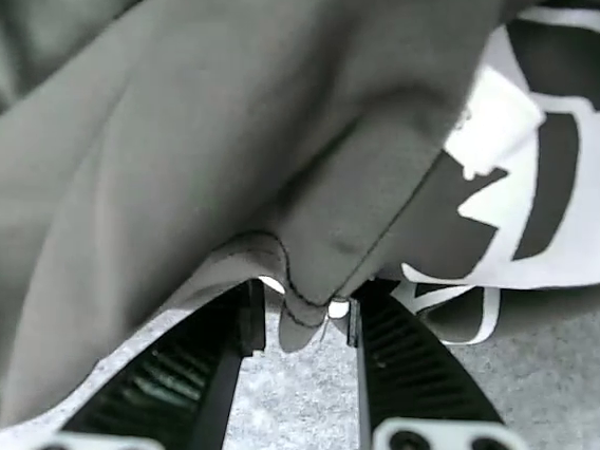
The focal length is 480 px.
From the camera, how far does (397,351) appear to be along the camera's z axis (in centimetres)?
11.9

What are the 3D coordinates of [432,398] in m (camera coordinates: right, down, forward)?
(0.028, 0.036, 0.103)

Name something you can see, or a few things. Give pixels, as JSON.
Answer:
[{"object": "dark hem", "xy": [303, 308]}]

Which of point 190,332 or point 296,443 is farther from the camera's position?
point 296,443

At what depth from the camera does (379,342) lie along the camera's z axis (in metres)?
0.123

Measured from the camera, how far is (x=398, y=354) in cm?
11.8

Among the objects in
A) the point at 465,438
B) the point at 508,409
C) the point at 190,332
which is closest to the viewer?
the point at 465,438

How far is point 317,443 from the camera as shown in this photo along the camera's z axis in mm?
193

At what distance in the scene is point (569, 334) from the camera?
6.37 inches

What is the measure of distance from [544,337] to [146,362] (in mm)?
126

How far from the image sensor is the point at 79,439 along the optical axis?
0.291ft

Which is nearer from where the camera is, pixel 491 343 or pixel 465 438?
pixel 465 438

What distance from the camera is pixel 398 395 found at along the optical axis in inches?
4.10

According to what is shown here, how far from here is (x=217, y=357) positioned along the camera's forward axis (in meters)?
0.116

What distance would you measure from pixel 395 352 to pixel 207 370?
0.149 feet

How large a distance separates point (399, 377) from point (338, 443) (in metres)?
0.098

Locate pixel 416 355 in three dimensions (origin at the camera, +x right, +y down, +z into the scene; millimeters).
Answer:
(28, 31, 117)
